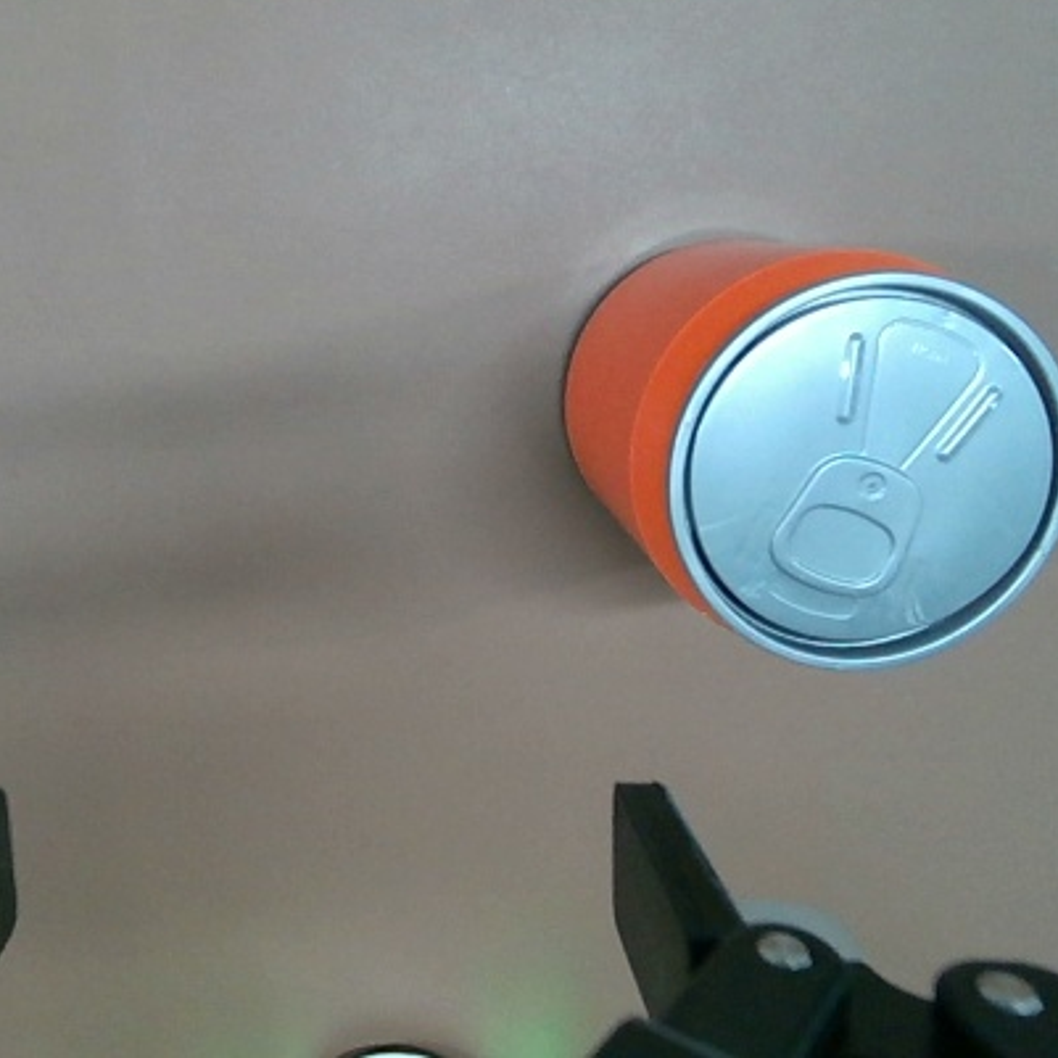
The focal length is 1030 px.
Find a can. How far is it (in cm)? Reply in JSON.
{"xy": [829, 436], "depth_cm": 41.4}
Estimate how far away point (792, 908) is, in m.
0.684
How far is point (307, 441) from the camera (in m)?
0.629
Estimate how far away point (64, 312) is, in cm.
61.6
